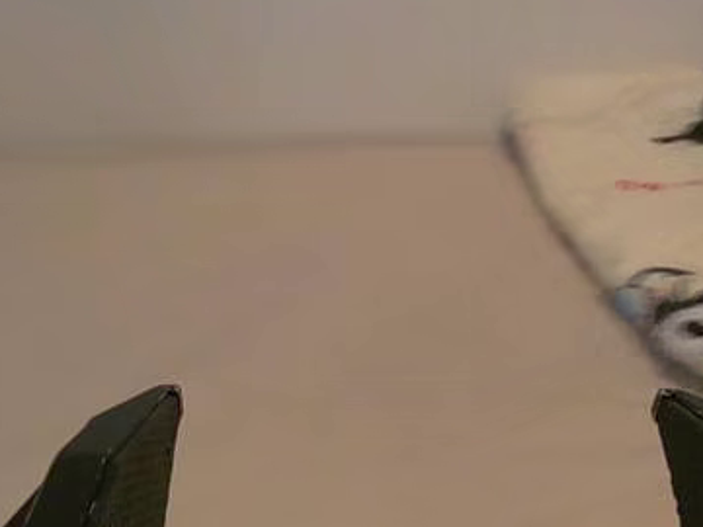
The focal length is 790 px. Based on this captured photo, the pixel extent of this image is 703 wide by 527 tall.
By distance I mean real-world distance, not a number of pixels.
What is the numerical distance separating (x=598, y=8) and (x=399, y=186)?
11.48 inches

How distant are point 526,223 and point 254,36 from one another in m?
0.352

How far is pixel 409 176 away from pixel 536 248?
17.8 centimetres

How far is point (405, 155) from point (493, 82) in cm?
12.8

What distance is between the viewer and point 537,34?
89.1cm

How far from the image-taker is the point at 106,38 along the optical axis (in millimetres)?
860

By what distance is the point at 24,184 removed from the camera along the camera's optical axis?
2.753 feet

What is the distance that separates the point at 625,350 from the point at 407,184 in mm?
322

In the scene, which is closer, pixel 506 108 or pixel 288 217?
pixel 288 217

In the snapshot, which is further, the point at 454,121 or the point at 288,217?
the point at 454,121

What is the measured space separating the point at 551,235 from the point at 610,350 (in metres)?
0.184

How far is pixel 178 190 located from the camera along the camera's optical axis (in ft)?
2.741

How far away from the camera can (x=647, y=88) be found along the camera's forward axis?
0.897 m

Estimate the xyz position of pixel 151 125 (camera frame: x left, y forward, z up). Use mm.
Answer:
(227, 915, 155)

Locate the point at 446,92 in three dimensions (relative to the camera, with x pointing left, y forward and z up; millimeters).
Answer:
(-107, 919, 193)

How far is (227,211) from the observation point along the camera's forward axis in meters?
0.805

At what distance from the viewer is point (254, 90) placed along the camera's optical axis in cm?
90.1

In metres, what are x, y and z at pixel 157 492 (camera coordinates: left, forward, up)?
(0.024, 0.098, -0.029)

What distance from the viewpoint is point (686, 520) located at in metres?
0.101

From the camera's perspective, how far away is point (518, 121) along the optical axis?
0.904m
